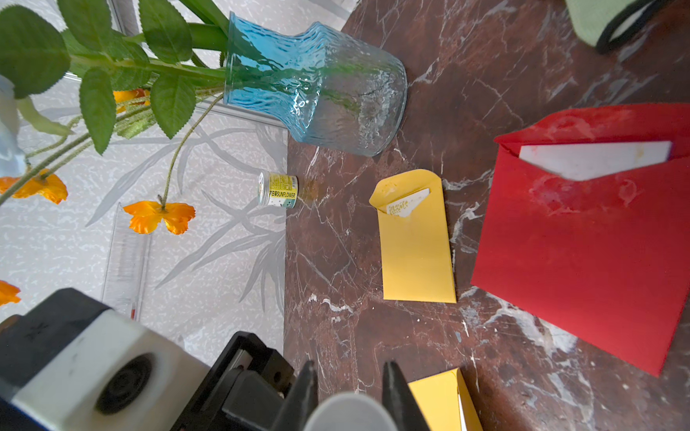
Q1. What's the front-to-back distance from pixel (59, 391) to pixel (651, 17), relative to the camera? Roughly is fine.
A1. 64 mm

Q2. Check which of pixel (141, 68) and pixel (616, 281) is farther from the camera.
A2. pixel (141, 68)

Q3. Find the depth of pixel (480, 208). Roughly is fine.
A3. 225 mm

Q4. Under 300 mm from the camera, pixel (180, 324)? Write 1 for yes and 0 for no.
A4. 0

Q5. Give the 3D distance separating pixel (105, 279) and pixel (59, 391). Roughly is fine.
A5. 685 mm

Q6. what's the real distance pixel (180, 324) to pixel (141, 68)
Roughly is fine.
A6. 628 mm

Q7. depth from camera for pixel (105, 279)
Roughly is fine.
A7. 591 mm

